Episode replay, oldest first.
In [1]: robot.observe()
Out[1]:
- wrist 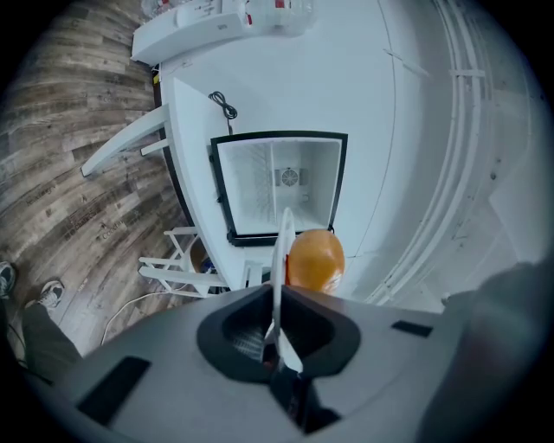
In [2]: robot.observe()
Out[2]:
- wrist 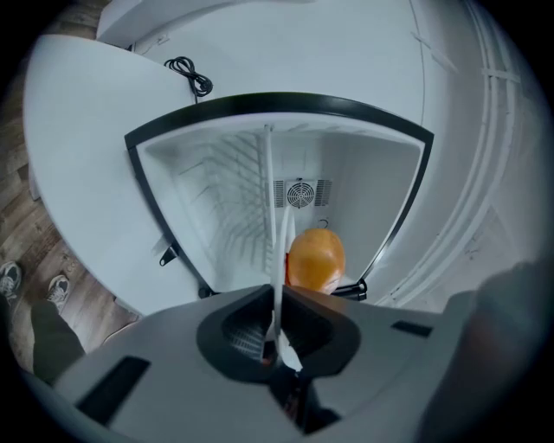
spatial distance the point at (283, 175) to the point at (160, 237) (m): 0.327
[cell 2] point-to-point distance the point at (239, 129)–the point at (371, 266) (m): 0.391
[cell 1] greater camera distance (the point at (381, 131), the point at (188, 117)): point at (381, 131)
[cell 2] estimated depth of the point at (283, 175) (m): 0.352
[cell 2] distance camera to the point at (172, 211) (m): 0.186
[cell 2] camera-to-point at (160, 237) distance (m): 0.200
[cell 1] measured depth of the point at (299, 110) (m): 0.628
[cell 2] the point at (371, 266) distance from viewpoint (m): 0.275
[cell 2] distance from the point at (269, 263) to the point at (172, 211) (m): 0.296
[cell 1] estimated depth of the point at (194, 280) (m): 0.610
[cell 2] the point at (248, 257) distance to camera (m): 0.413
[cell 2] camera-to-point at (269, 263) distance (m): 0.393
